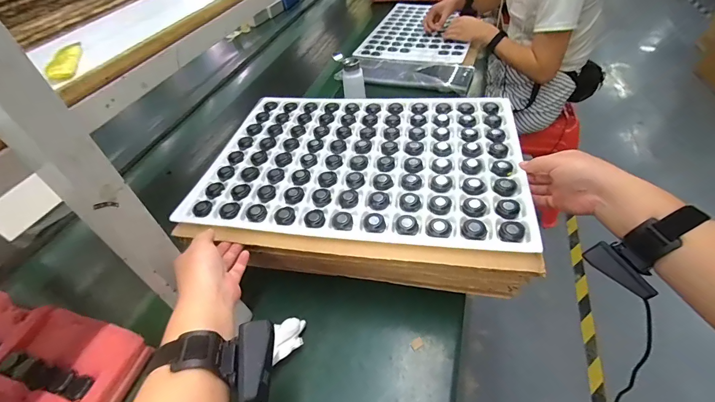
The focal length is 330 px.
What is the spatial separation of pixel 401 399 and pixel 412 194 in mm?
266

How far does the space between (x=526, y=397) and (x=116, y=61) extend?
1.251 meters

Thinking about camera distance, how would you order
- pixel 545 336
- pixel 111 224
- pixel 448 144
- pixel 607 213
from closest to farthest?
pixel 111 224, pixel 607 213, pixel 448 144, pixel 545 336

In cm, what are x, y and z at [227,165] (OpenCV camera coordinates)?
(-22.6, -6.2, 57.8)

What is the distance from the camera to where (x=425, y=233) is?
17.26 inches

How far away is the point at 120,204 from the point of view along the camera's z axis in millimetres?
340

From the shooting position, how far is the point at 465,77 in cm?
93.3

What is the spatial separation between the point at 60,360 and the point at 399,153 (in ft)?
1.871

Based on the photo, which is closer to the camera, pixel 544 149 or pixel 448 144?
pixel 448 144

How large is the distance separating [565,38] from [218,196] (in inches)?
40.00

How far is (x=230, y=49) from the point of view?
1.382 meters

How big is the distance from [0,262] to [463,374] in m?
1.199

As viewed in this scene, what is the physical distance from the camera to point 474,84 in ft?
3.111

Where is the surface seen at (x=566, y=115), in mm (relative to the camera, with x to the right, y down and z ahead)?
(791, -323, 1256)

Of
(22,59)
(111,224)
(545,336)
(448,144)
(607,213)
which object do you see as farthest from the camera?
(545,336)

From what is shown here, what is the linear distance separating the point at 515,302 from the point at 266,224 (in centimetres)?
106.6

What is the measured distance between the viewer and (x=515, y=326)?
1165 millimetres

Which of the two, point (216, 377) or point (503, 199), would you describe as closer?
point (216, 377)

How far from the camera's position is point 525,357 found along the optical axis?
1070 millimetres

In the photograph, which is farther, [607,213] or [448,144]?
[448,144]

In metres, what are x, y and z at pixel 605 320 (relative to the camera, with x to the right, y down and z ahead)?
(0.803, 0.386, 1.077)

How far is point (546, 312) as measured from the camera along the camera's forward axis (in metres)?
1.199

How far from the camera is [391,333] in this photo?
48.0cm
